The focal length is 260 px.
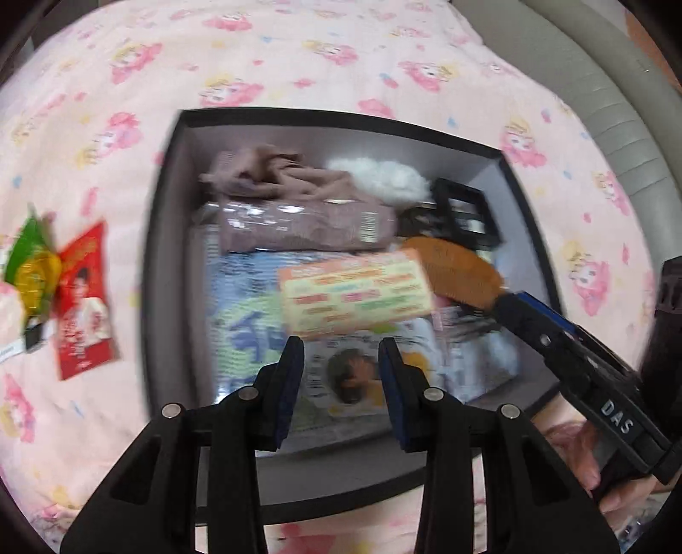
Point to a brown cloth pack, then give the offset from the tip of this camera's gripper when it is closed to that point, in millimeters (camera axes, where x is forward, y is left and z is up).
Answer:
[307, 222], offset (31, 20, 71)

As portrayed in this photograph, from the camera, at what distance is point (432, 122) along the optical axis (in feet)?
0.915

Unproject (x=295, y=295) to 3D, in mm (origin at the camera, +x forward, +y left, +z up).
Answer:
(168, 28, -10)

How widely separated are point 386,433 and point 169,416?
144mm

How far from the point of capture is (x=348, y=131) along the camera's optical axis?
6.29 inches

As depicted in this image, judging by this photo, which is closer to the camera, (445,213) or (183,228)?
(183,228)

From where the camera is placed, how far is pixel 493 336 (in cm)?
19.7

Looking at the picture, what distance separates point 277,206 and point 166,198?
70mm

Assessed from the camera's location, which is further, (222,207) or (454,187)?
(454,187)

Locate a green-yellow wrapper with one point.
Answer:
(32, 264)

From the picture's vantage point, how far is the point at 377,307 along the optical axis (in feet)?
0.586

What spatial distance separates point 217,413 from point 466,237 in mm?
222

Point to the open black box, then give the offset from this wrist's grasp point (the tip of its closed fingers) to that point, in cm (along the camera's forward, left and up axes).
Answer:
(341, 117), offset (1.9, -0.2, 14.1)

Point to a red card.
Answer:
(81, 307)

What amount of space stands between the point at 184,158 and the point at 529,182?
387 millimetres

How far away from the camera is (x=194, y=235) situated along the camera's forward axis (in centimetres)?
16.0

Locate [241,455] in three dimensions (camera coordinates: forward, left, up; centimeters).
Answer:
(5.2, 2.5, -4.5)

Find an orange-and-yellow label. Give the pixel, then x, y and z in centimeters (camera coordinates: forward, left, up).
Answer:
(354, 298), at (17.6, -1.0, -1.3)

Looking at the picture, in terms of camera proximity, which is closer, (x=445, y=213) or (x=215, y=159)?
(x=215, y=159)

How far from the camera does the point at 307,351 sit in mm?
160

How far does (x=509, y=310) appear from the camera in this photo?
124 millimetres

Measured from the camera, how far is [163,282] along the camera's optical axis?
4.30 inches
